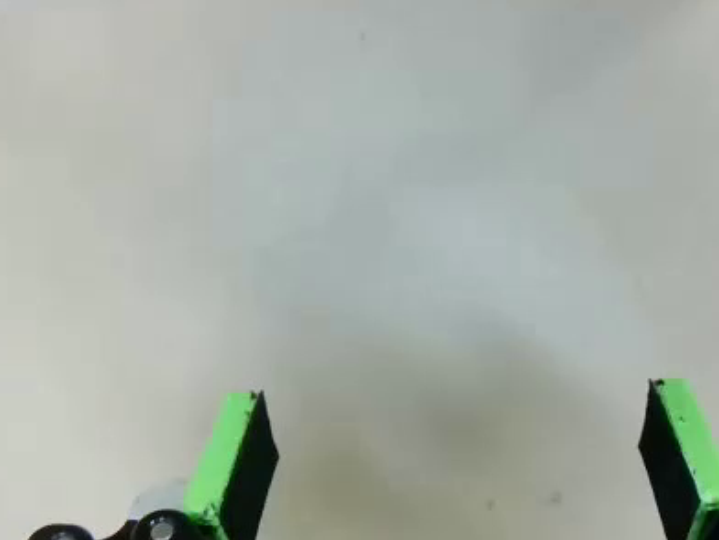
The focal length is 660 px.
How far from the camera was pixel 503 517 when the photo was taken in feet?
0.817

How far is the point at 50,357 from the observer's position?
24.5cm

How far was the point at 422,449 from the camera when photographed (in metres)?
0.249

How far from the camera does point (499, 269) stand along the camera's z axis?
0.827ft

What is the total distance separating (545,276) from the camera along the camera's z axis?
0.253 meters

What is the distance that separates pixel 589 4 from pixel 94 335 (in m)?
0.244

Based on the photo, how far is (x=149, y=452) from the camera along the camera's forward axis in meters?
0.245

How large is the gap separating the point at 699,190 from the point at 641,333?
6.7cm

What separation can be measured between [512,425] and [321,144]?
0.430ft

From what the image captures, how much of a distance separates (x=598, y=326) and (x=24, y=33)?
269 mm

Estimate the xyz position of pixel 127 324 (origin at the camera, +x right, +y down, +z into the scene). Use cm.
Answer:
(-9.0, 2.1, 24.7)

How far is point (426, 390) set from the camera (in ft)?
0.819

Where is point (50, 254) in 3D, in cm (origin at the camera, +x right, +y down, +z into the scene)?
(-12.3, -0.5, 24.7)

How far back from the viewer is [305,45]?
0.829ft

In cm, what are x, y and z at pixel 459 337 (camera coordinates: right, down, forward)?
(3.8, 2.6, 25.1)

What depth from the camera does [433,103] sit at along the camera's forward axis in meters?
0.253

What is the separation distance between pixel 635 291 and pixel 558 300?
34mm

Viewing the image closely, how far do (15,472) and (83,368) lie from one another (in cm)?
5.7
